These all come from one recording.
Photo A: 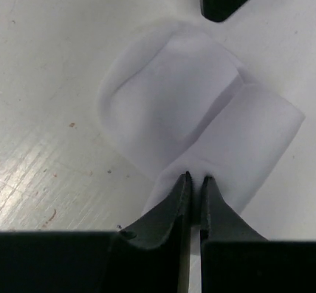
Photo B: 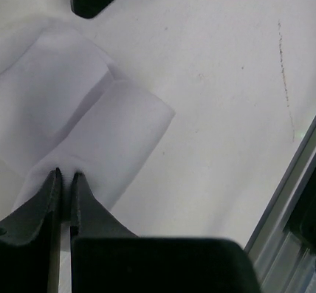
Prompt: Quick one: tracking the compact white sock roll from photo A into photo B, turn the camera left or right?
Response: left

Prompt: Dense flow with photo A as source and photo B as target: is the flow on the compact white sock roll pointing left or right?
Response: left

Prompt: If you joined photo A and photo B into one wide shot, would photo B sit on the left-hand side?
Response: no

